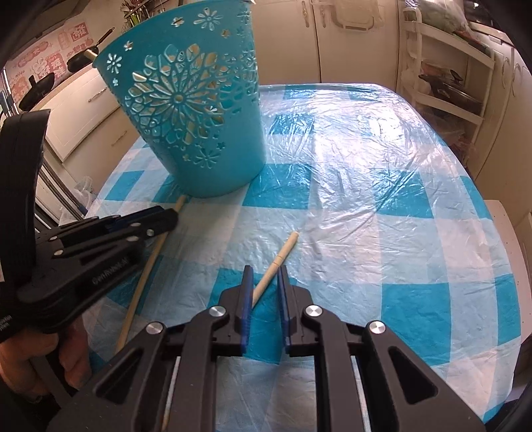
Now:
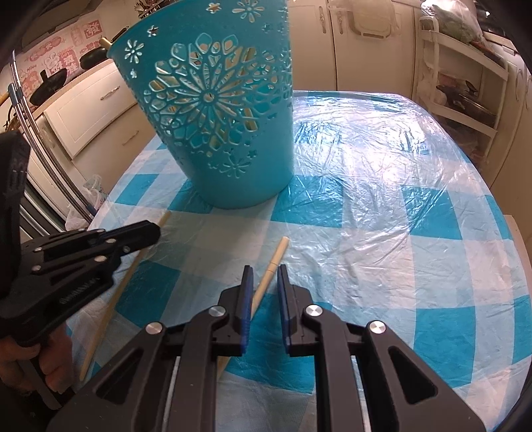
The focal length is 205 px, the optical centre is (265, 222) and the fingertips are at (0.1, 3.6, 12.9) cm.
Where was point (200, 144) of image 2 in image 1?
[174, 140]
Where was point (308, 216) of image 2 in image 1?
[276, 200]
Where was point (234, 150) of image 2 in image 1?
[204, 143]
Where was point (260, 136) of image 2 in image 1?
[227, 129]
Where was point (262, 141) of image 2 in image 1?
[229, 133]
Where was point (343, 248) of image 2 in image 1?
[308, 228]
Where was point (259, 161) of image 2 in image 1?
[228, 151]
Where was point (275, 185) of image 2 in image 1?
[246, 174]
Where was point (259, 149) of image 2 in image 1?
[227, 140]
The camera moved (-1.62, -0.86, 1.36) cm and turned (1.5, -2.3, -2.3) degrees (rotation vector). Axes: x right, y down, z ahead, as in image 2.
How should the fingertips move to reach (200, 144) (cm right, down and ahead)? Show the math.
Match in image 1: (174, 140)
Lens distortion: too large to triangulate
Estimated depth ≈ 11.9 cm
Right of the camera ≈ -4.2 cm
Down from the camera ≈ -5.0 cm
Offset = (right, down, depth) − fingertips = (-4.2, -5.0, 11.9) − (0.1, 3.6, 12.9) = (-4.3, -8.6, -1.0) cm
Between the fingers? no
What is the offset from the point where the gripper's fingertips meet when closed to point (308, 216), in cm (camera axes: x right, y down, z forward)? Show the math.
Match in image 1: (276, 200)
Lens distortion: small
With the camera's turn undone = (276, 200) rotated by (-1.5, 2.3, 2.3) degrees = (285, 206)
Disparity in x = 285 − 308 = -23 px
Pixels from centre = 285 − 265 = 20 px
Depth = (focal length × move right − pixels from centre × move ahead) ÷ disparity = (205 × (-1.62) − 20 × 1.36) ÷ (-23) = (-332.1 − 27.2) ÷ (-23) = -359.3 ÷ (-23) = 15.6 cm
Right of the camera = (x − centre x) × depth ÷ focal length = (308 − 265) × 15.6 ÷ 205 = 3.3 cm
Down from the camera = (y − centre y) × depth ÷ focal length = (216 − 222) × 15.6 ÷ 205 = -0.5 cm
Offset = (right, down, depth) − fingertips = (3.3, -0.5, 15.6) − (0.1, 3.6, 12.9) = (3.2, -4.1, 2.7) cm
Between the fingers? no
